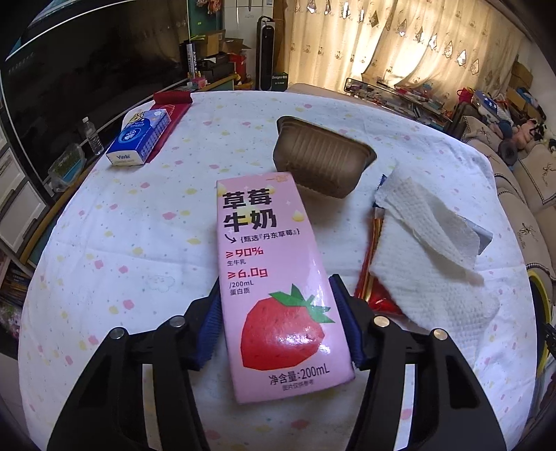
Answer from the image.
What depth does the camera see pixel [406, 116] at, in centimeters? about 169.5 centimeters
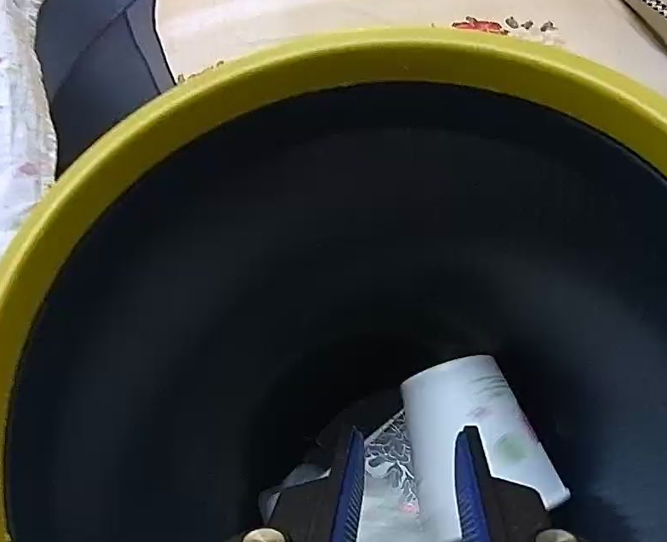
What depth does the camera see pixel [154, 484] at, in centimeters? about 17.1 centimeters
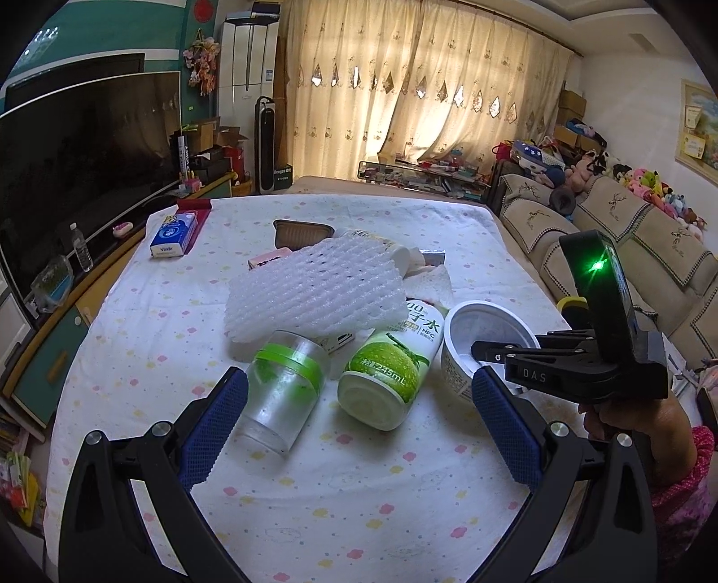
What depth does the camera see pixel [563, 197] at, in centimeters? about 167.7 centimeters
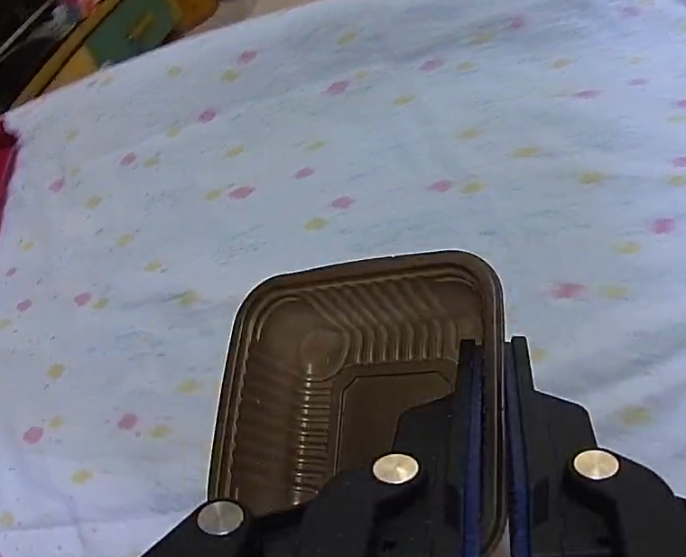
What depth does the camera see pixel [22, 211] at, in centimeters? about 27.8 centimeters
